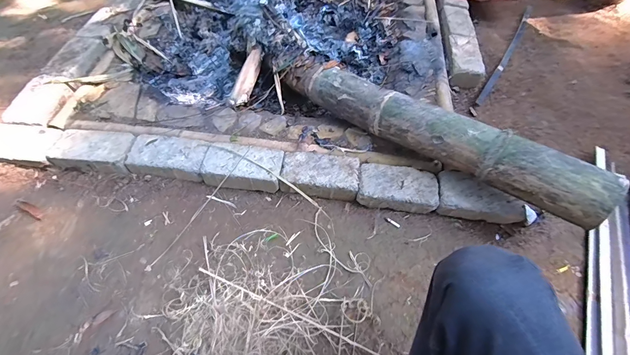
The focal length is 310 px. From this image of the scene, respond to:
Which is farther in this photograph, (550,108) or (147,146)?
(550,108)

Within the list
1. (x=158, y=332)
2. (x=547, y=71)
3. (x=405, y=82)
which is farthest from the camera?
(x=547, y=71)

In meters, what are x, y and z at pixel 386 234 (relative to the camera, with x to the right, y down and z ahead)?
(0.187, 0.149, 0.808)

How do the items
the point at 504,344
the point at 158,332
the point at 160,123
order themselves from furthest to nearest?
the point at 160,123 > the point at 158,332 > the point at 504,344

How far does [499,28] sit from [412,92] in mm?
731

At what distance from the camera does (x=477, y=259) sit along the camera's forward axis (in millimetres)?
338

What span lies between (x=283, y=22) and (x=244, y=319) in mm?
967

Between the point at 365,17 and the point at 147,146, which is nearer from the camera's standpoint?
the point at 147,146

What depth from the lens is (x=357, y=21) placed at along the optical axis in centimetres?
127.4

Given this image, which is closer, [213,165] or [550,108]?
[213,165]

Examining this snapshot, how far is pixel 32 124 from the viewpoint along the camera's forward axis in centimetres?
90.0

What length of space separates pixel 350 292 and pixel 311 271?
0.10m

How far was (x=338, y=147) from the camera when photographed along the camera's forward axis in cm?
89.3

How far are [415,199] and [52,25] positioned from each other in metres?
1.62

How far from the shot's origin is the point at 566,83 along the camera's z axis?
116.6 centimetres

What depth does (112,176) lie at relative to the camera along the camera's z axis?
0.86 m

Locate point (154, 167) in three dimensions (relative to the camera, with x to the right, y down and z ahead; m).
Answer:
(-0.432, -0.027, 0.832)

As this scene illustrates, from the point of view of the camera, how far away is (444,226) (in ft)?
2.68

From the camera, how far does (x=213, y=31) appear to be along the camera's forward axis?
1.28m

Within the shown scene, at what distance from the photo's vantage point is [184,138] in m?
0.89

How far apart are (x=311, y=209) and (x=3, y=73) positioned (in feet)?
4.01

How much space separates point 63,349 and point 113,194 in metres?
0.37

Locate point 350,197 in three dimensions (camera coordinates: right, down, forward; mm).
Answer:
(96, 55, 848)
